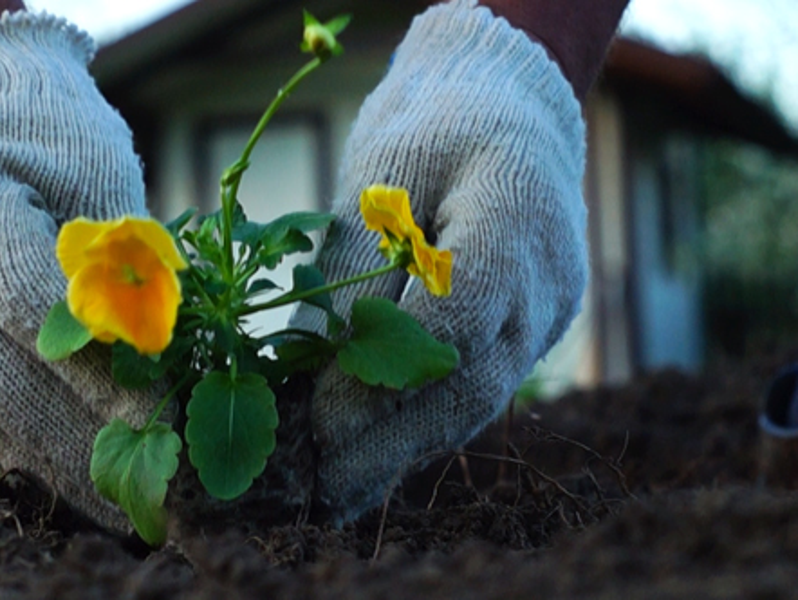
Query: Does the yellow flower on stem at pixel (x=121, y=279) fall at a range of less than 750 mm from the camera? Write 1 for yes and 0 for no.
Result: 1
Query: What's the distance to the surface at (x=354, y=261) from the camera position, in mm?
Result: 660 mm
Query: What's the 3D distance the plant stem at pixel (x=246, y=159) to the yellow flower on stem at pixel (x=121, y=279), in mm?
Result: 80 mm
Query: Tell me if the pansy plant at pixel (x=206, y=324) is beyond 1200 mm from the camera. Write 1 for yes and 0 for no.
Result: 0
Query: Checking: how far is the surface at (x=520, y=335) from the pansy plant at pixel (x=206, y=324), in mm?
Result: 132 mm
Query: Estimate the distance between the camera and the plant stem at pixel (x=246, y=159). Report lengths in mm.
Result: 612 mm
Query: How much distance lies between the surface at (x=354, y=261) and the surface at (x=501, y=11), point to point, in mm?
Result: 137 mm
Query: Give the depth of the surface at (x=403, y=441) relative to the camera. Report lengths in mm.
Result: 657 mm
